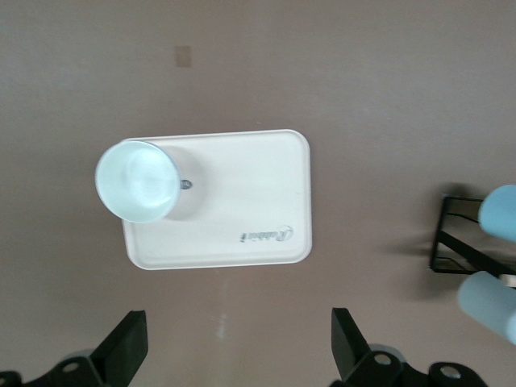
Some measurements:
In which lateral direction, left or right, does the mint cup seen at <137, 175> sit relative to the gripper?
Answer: Left
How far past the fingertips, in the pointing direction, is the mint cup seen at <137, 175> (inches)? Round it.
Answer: 13 inches
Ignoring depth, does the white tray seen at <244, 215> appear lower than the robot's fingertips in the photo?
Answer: No
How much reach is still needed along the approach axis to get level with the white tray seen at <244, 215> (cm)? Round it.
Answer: 36 centimetres
